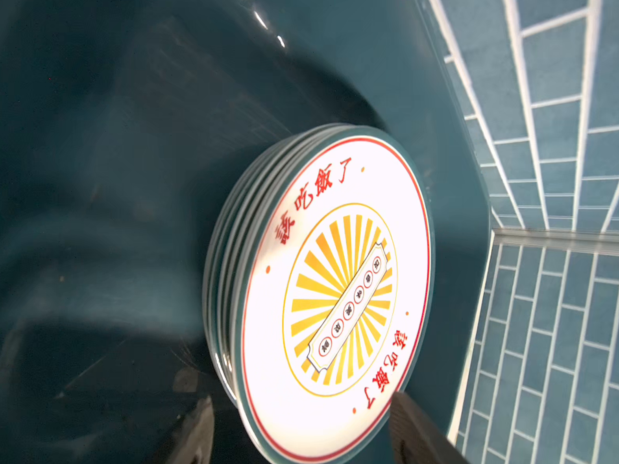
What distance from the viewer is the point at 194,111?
0.132 meters

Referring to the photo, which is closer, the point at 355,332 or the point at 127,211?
the point at 127,211

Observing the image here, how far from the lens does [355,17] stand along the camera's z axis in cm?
13.9

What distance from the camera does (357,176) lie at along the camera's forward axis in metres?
0.162

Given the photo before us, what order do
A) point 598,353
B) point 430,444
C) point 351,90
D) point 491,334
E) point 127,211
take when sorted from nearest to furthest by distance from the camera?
1. point 430,444
2. point 127,211
3. point 351,90
4. point 598,353
5. point 491,334

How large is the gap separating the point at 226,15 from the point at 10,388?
0.556 ft

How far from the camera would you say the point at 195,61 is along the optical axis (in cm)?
13.0

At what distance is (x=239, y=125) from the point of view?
154mm

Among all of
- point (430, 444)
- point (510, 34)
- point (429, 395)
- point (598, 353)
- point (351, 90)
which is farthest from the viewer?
point (598, 353)

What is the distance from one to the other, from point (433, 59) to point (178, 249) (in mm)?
167

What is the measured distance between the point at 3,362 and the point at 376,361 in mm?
201

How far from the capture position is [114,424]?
0.112 metres

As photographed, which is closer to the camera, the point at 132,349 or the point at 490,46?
the point at 132,349

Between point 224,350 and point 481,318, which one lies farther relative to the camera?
point 481,318

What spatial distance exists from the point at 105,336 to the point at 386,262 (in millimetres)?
175

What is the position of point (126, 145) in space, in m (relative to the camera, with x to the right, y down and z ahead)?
(-0.078, -0.034, 0.112)

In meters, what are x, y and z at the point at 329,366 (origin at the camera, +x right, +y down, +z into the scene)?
(0.012, 0.081, 0.165)

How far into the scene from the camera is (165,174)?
12.4cm

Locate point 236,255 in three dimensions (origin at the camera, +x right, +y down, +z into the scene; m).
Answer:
(-0.032, 0.010, 0.114)

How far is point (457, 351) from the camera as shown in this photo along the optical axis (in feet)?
0.890

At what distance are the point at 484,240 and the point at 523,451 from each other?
61.9cm

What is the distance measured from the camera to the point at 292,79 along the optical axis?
170 millimetres

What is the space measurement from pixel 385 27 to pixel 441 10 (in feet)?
0.359
